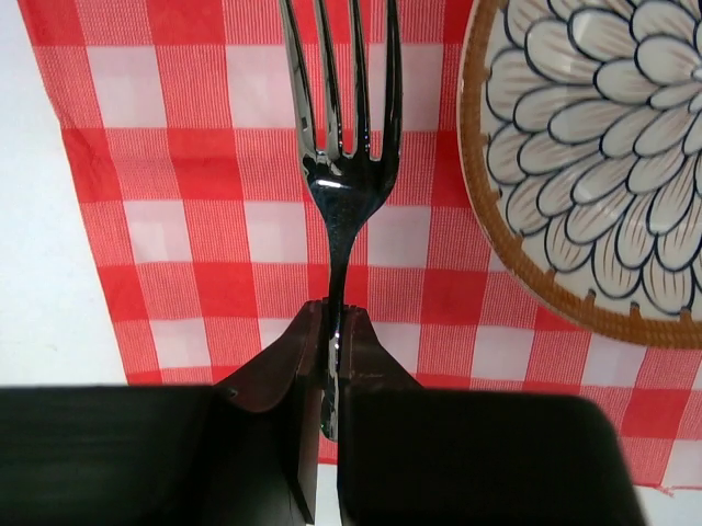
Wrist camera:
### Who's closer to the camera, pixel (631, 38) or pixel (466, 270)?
Pixel (631, 38)

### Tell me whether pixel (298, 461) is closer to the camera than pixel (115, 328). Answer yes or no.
Yes

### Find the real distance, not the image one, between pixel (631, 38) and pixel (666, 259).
9.3cm

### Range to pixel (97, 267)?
21.0cm

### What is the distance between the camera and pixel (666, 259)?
18.6cm

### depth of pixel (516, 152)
16.7cm

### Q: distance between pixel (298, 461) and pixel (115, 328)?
19.0cm

